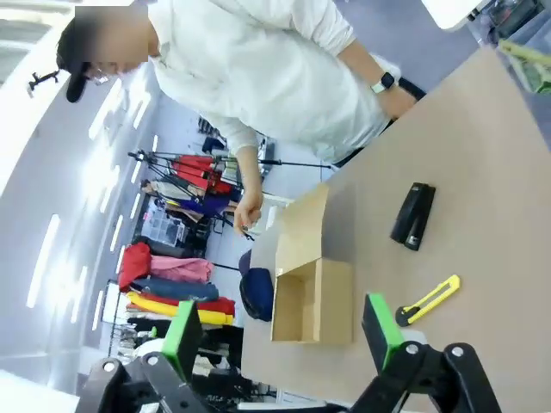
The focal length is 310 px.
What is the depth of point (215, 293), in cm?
217.8
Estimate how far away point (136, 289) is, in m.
2.060
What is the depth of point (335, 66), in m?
0.671
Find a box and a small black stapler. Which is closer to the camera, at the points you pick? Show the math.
Box: at (328, 316), depth ~ 63.2 cm
Small black stapler: at (411, 218), depth ~ 50.4 cm
Compare the depths: 50.4 < 63.2
Closer: small black stapler
